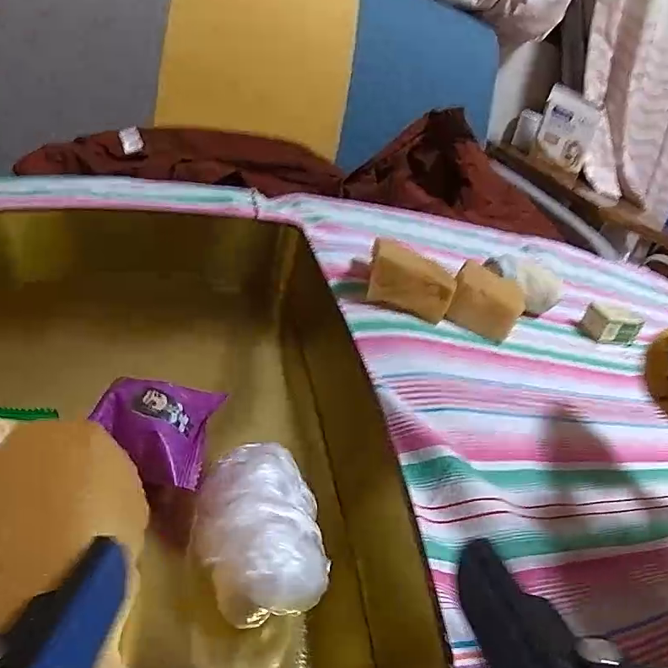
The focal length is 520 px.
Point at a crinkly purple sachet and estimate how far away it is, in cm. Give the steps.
Position in the image: (158, 420)
Edge pixels: (92, 420), (203, 441)
Apparent size = √((203 − 92)² + (441 − 420)²) = 113 px
True size ≈ 4.4 cm
Distance = focal length × true size ÷ apparent size = 520 × 4.4 ÷ 113 = 20.2 cm
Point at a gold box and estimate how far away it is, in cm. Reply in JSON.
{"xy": [61, 303], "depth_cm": 29.0}
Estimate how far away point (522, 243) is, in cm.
58.4
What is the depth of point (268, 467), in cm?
17.7
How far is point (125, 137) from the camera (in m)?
0.818
